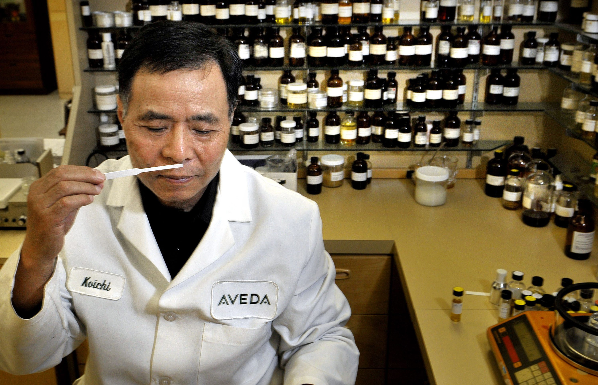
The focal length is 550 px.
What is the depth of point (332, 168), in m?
2.63
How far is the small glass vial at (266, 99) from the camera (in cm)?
254.7
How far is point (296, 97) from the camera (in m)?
2.53
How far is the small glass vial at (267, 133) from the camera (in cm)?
260.4
